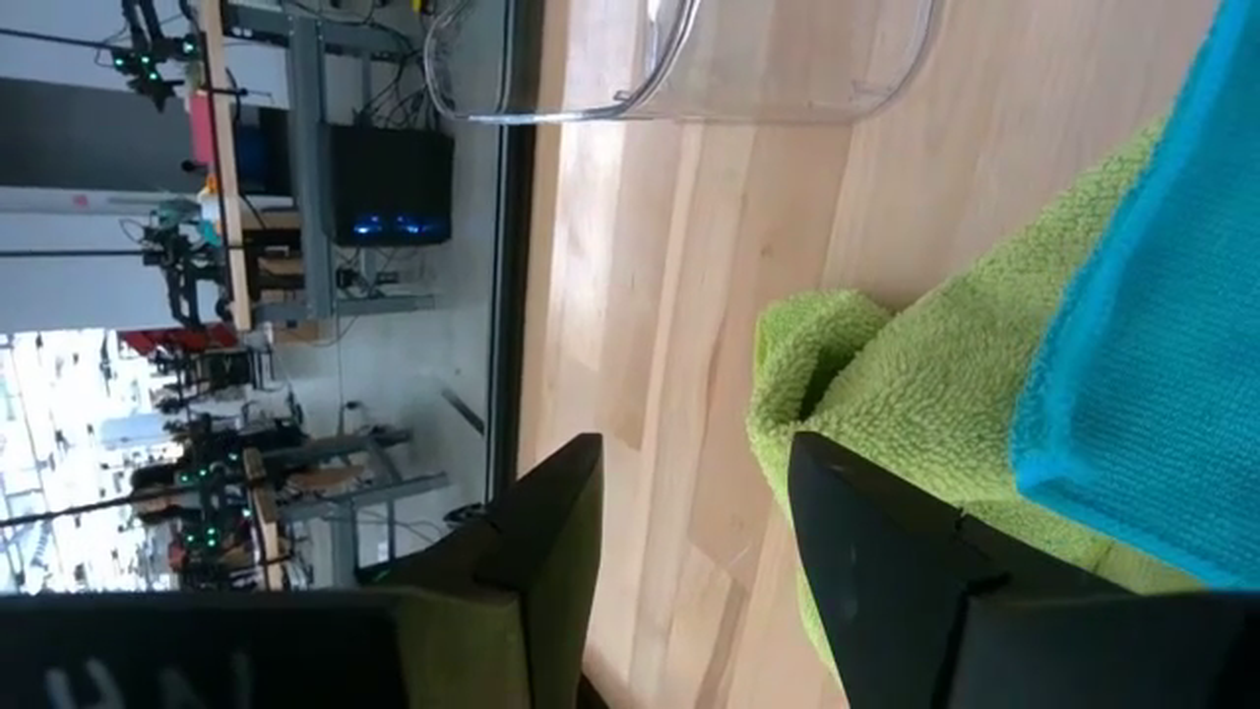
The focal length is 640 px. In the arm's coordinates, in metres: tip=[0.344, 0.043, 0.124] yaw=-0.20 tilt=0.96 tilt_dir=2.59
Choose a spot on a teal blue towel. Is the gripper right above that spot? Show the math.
Teal blue towel: pixel (1142, 318)
Going straight down, the gripper lands at: (917, 427)
Error right in the image: about 0.039 m
Error up in the image: about 0.025 m
Image right, in the arm's axes = (cos(yaw), sin(yaw)) = (cos(-0.20), sin(-0.20)) = (0.980, -0.199)
Image up, in the arm's axes = (-sin(yaw), cos(yaw)) = (0.199, 0.980)
Move = error right * image right + error up * image up = 0.039 * (0.980, -0.199) + 0.025 * (0.199, 0.980) = (0.043, 0.017) m
Target = tip + move = (0.344, 0.043) + (0.043, 0.017) = (0.387, 0.060) m
Length of the move = sqrt(0.043^2 + 0.017^2) = 0.046 m
Lined up (within 0.02 m)? 0.046 >= 0.02, so no
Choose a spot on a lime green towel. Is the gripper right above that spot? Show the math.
Lime green towel: pixel (886, 396)
Going straight down, the gripper lands at: (917, 427)
Error right in the image: about -0.007 m
Error up in the image: about 0.007 m
Image right, in the arm's axes = (cos(yaw), sin(yaw)) = (cos(-0.20), sin(-0.20)) = (0.980, -0.199)
Image up, in the arm's axes = (-sin(yaw), cos(yaw)) = (0.199, 0.980)
Move = error right * image right + error up * image up = -0.007 * (0.980, -0.199) + 0.007 * (0.199, 0.980) = (-0.005, 0.008) m
Target = tip + move = (0.344, 0.043) + (-0.005, 0.008) = (0.339, 0.051) m
Length of the move = sqrt((-0.005)^2 + 0.008^2) = 0.009 m
Lined up (within 0.02 m)? 0.009 < 0.02, so yes
